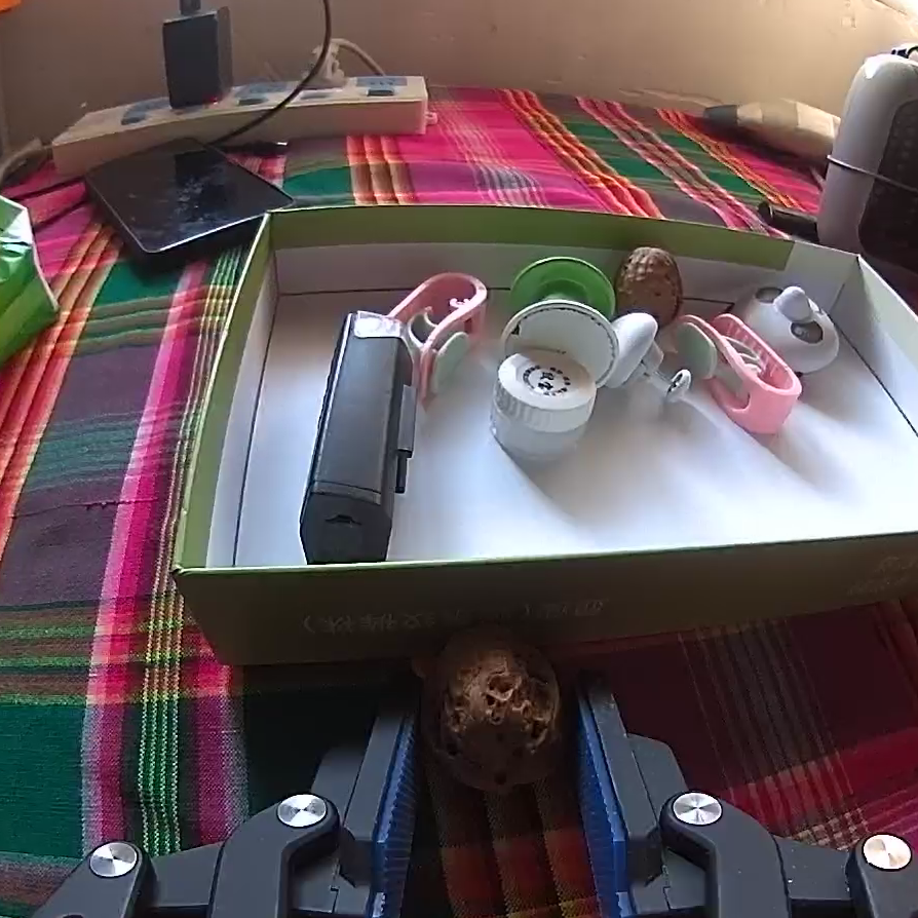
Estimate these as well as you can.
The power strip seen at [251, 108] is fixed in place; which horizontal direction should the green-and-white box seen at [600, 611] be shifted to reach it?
Left.
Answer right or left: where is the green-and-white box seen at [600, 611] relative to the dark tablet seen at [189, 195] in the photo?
Right.
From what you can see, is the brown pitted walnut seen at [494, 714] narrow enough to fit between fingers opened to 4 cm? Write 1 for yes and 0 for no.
1
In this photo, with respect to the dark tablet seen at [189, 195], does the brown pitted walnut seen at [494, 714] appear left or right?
Right.
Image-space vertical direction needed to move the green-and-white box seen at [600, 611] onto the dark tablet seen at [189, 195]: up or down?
Up.
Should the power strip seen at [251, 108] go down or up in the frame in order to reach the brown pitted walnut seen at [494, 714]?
Down.
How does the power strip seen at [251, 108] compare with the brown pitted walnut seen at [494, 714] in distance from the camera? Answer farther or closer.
Farther.
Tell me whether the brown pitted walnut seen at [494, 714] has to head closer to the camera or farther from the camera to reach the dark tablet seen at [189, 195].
Farther.
